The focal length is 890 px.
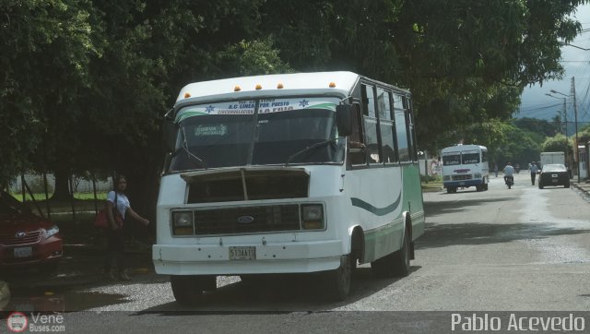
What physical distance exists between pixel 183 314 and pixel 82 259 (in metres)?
9.18

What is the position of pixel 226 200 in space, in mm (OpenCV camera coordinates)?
(-790, 387, 10227)

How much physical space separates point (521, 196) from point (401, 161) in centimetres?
3231

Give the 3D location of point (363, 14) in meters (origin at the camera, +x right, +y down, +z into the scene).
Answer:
(1.61, -3.57, 20.81)

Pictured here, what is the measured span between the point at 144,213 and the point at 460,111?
2201cm

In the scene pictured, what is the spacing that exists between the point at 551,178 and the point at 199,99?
46.7 metres

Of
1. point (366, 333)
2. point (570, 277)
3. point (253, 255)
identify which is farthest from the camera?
point (570, 277)

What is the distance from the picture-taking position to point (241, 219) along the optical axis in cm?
1015

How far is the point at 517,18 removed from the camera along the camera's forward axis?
20422 millimetres

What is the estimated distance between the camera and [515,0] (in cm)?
2041

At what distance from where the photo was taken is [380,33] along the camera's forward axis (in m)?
21.4

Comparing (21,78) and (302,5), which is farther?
(302,5)

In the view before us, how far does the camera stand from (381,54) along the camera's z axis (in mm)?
20547

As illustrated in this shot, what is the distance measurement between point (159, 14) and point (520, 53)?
9.66 meters

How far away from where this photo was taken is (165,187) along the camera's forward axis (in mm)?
10586

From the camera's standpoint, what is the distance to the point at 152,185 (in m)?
22.1

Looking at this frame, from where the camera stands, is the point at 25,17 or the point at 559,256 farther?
the point at 559,256

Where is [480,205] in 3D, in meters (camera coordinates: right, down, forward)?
(7.78, 1.60, 37.22)

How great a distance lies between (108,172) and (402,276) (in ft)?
58.6

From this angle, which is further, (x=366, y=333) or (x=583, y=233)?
(x=583, y=233)

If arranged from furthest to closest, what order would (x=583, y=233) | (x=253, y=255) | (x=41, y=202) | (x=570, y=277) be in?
(x=41, y=202) > (x=583, y=233) > (x=570, y=277) > (x=253, y=255)

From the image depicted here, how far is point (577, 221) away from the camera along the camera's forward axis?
2442cm

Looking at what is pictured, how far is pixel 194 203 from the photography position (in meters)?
10.3
